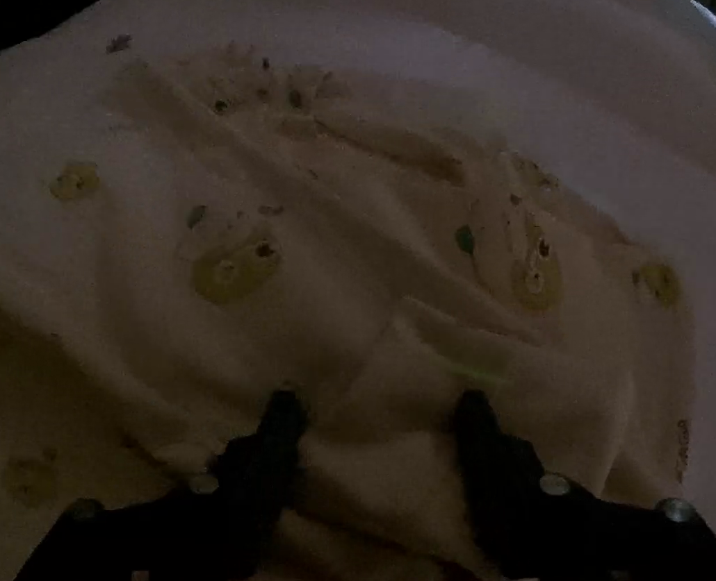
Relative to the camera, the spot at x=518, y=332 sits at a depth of 5.4 in.
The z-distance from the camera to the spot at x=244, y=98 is 7.9 in.
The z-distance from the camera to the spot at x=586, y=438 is 4.1 in.
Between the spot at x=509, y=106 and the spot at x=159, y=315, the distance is 8.5 in.
